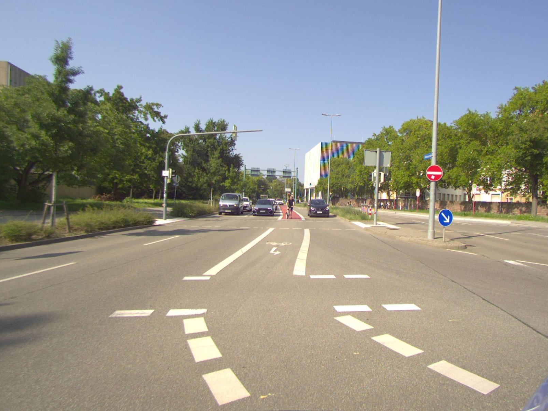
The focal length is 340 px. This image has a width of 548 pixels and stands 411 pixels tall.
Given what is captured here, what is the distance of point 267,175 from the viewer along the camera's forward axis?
229 feet

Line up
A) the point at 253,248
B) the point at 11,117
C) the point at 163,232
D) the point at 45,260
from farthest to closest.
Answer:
the point at 11,117, the point at 163,232, the point at 253,248, the point at 45,260

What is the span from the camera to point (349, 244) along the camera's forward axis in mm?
11294

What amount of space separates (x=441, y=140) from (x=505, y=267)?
198 ft

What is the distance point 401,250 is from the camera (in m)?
9.91

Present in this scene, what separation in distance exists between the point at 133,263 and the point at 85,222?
7003 millimetres

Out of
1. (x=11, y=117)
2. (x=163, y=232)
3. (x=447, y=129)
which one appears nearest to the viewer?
(x=163, y=232)

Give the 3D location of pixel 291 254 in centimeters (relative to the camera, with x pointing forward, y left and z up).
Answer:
(921, -49, -128)

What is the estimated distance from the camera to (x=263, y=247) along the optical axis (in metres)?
10.6

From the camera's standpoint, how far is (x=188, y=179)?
221 ft

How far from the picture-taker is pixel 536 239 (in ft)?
43.9

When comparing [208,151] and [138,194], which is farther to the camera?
[208,151]

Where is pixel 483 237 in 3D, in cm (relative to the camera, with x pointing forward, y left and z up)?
(1378, -876, -129)

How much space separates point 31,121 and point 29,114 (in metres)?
0.61

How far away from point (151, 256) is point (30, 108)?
700 centimetres

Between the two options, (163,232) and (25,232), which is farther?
(163,232)

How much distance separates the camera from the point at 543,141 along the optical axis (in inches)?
1202

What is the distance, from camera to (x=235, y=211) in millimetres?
30043

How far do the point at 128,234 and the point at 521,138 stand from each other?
118 ft

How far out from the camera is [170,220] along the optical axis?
2149 centimetres

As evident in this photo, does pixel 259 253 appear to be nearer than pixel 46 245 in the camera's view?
Yes

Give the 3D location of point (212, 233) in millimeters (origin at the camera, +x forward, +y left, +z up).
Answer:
(14365, 2556, -1137)

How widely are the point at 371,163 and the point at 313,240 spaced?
1017 cm
